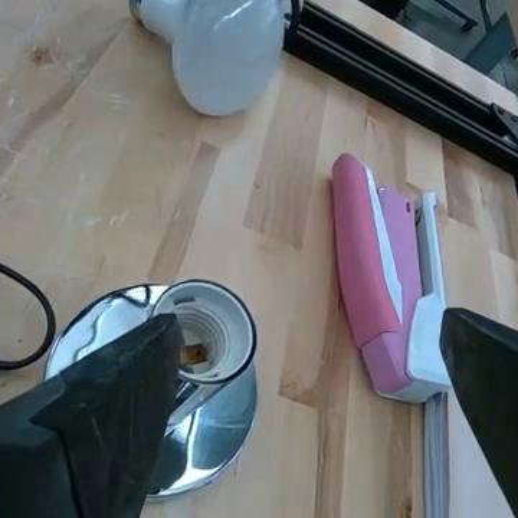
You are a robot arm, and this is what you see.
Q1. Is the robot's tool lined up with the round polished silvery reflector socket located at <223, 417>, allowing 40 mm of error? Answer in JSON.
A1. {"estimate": false}

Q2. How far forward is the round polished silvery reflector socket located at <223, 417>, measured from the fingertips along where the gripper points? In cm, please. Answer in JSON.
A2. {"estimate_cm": 8.2}

